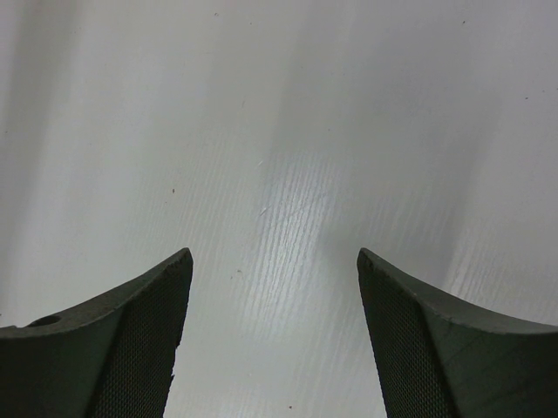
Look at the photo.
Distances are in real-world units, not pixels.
- How far would I have to move to get from the spot at 323,90 to the spot at 91,225 in a straight line? Reply in plain English.
- 231 mm or so.
- Estimate the camera's range to the spot at 91,225. Reply in plain English.
- Close to 301 mm.
- At what distance from the camera does the spot at 85,31 appear? Reply in plain English.
- The depth is 306 mm.
- How far off is the spot at 223,290 from whoever took this picture? Reply in plain English.
- Depth: 249 mm.
- Find the real distance, not the image one, between the spot at 130,401 and the spot at 85,31. Reply in plain English.
- About 333 mm.
- Less than 530 mm from the camera: is that where the spot at 349,14 is? Yes or no?
- Yes
- Guess how far the spot at 473,91 is from the lens. Reply in plain English.
- I'd say 188 mm.
- Tell me whether the spot at 130,401 is closer to the camera than the spot at 323,90. Yes or no?
- Yes
